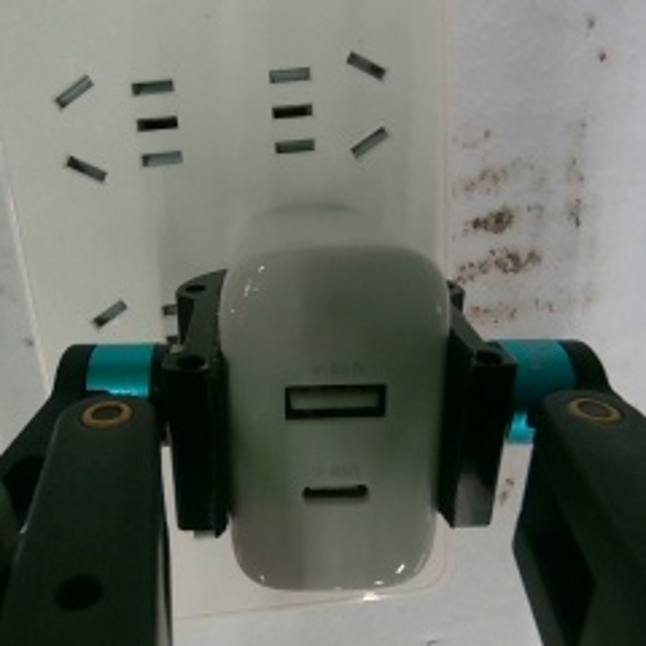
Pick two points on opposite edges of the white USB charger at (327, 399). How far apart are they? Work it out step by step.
Physical span ≈ 3.1 cm
Endpoints: (230, 399), (440, 399)
Apparent span = 440 - 230 = 210 px
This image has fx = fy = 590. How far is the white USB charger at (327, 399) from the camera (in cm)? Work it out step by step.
Distance = focal length * physical span / apparent span = 590 * 3.1 / 210 = 8.7 cm
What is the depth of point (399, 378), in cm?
8.5
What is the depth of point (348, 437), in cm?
8.7
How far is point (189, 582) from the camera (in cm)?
13.5
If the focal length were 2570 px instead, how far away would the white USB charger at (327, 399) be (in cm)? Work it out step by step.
Distance = focal length * physical span / apparent span = 2570 * 3.1 / 210 = 37.9 cm
